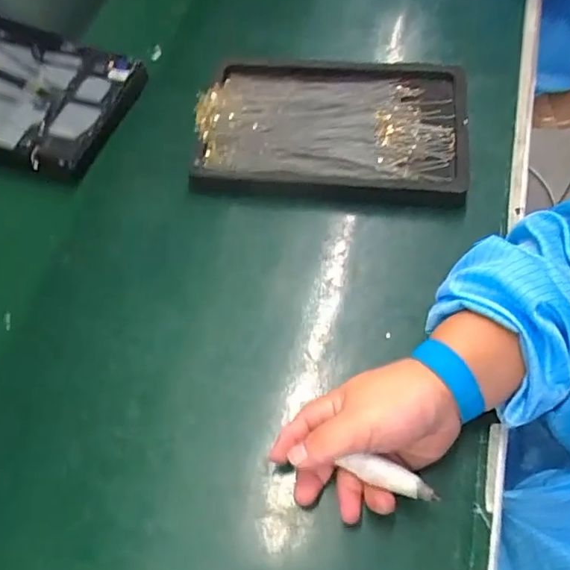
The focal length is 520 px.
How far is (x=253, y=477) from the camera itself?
1.203ft

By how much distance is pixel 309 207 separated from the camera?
18.57 inches

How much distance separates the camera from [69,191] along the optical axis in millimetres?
508

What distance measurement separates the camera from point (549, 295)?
312 mm

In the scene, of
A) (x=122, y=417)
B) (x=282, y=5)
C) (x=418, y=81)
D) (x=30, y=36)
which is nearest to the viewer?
(x=122, y=417)

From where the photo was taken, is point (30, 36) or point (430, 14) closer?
point (430, 14)

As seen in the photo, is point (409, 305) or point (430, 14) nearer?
point (409, 305)

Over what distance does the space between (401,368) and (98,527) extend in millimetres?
233

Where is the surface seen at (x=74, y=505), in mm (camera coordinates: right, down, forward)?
(-147, 154, 363)

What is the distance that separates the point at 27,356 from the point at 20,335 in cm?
2.5

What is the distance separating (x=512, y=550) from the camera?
338 millimetres

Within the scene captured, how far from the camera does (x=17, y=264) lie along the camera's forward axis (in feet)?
1.569

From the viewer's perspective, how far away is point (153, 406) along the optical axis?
0.395m

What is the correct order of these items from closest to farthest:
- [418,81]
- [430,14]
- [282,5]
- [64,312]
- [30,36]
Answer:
[64,312]
[418,81]
[430,14]
[30,36]
[282,5]

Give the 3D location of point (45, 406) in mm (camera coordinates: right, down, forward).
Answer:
(-184, 94, 400)

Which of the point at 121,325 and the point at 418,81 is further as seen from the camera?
the point at 418,81

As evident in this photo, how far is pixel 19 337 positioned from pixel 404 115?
0.389 meters

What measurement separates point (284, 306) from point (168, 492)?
0.550 feet

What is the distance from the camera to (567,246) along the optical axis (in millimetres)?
343

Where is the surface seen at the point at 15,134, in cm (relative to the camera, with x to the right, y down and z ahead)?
(-27.1, -15.1, 52.8)

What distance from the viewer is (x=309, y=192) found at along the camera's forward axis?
46.8 centimetres

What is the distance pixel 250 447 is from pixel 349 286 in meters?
0.152
